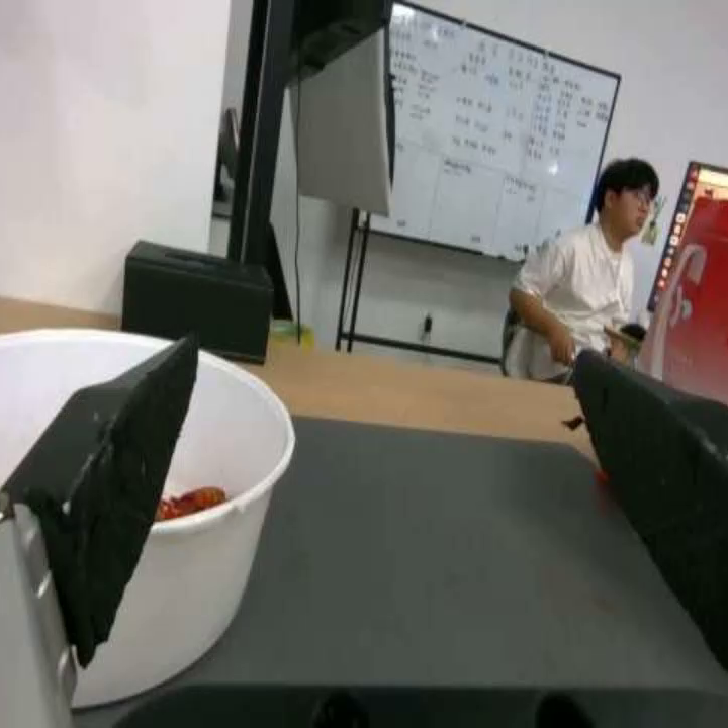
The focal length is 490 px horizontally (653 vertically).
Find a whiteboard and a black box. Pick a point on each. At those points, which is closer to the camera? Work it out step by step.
Whiteboard: at (504, 119), depth: about 298.9 cm
Black box: at (180, 291), depth: about 68.1 cm
Comparison: 68.1 < 298.9
Answer: black box
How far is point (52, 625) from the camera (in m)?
0.07
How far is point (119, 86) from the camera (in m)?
0.72
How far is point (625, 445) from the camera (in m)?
0.10
